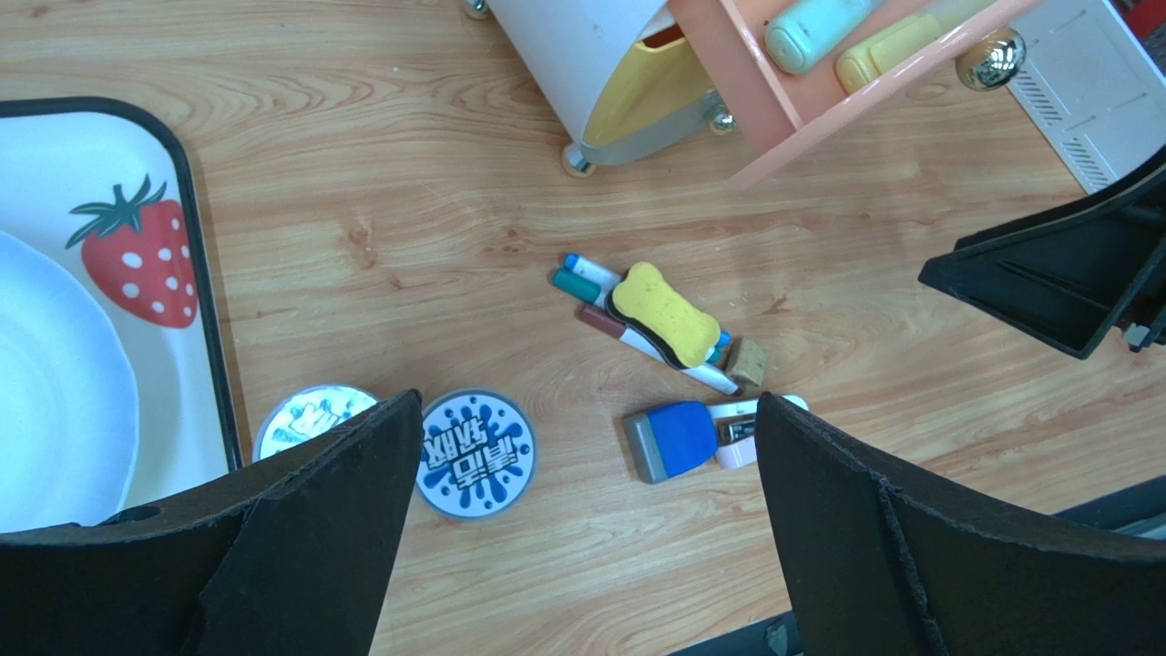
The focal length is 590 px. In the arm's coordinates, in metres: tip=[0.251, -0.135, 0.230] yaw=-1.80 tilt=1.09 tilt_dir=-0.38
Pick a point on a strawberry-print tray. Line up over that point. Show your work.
Strawberry-print tray: at (98, 208)
Spot straight below the gripper: (507, 428)
Error right in the image ≈ -0.217 m
Error up in the image ≈ 0.115 m
Image right, in the arm's axes = (cos(yaw), sin(yaw)) = (cos(-1.80), sin(-1.80)) = (-0.227, -0.974)
Image up, in the arm's axes = (-sin(yaw), cos(yaw)) = (0.974, -0.227)
Move = error right × image right + error up × image up = -0.217 × (-0.227, -0.974) + 0.115 × (0.974, -0.227) = (0.161, 0.185) m
Goal = tip + move = (0.251, -0.135) + (0.161, 0.185) = (0.412, 0.050) m
Length of the move = √(0.161² + 0.185²) = 0.245 m
Already lined up (within 0.02 m)? 0.245 ≥ 0.02, so no
